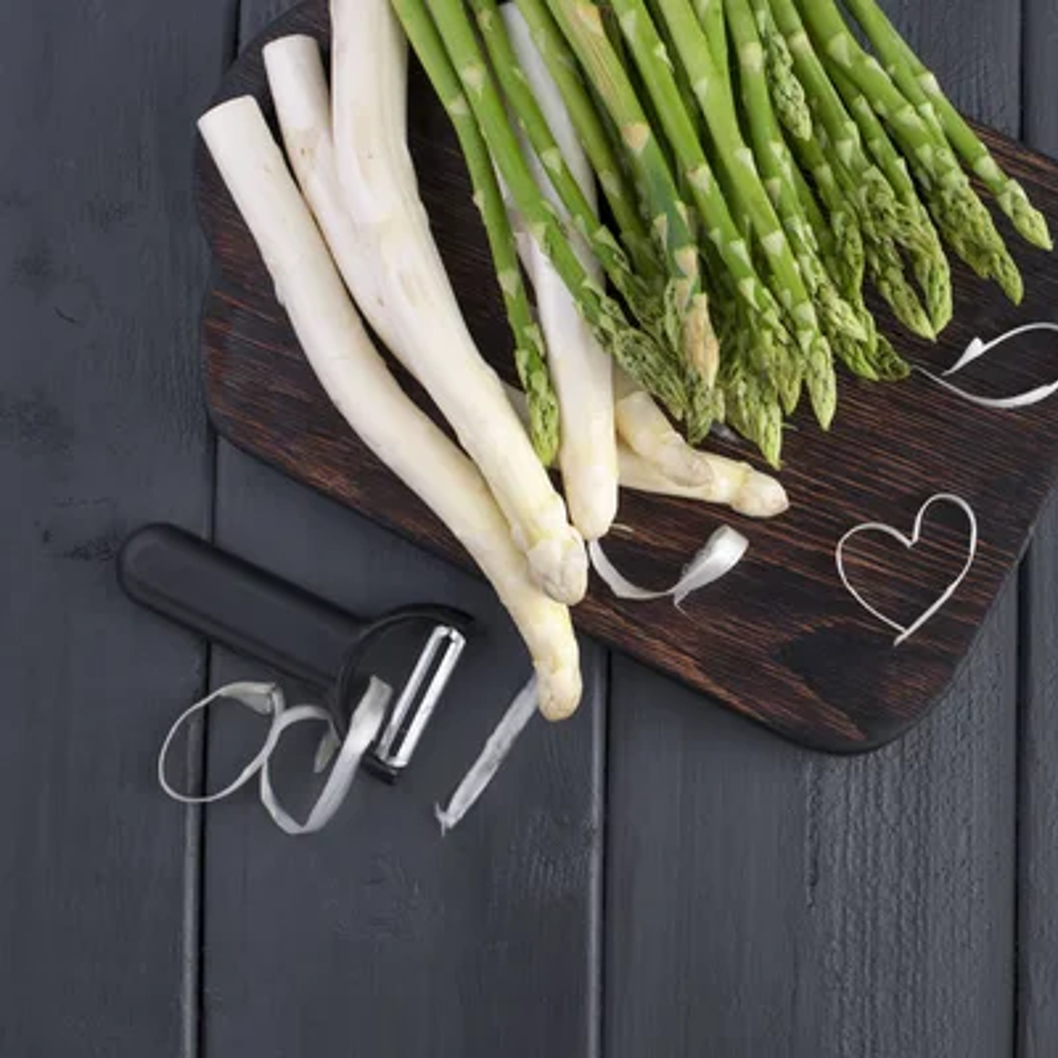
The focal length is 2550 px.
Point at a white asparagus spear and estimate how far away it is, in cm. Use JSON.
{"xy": [379, 387], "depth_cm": 81.8}
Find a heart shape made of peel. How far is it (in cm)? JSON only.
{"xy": [911, 546], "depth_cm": 84.0}
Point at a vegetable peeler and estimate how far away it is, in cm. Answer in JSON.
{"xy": [294, 630], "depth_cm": 84.5}
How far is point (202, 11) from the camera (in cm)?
88.1
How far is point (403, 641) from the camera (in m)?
0.860
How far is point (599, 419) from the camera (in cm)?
80.3
